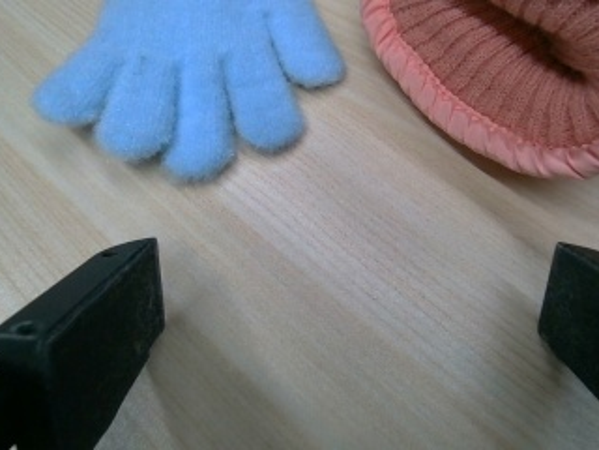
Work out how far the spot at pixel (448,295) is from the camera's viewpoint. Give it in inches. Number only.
3.9
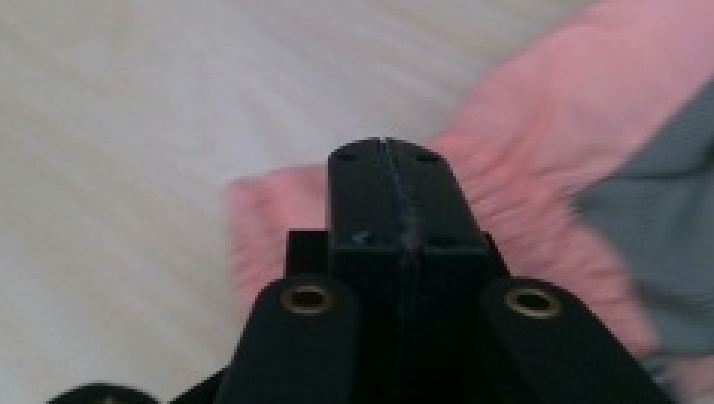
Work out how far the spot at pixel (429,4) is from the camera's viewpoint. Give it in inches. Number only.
8.9
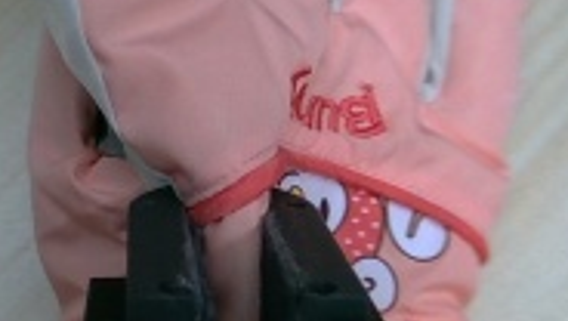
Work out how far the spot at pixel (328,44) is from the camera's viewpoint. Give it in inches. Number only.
4.5
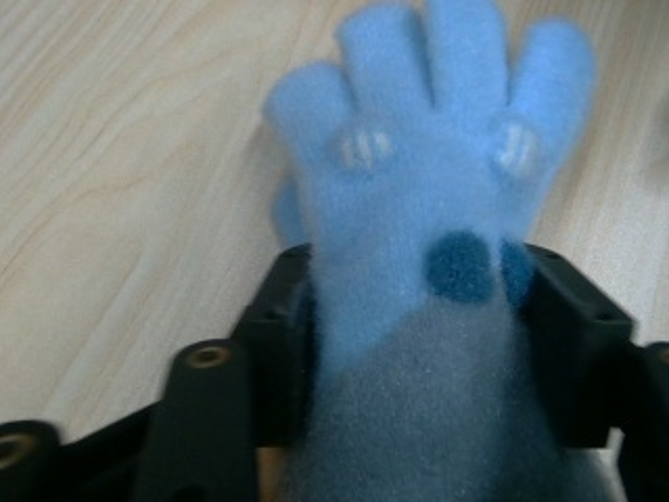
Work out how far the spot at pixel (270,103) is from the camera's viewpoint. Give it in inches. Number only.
4.1
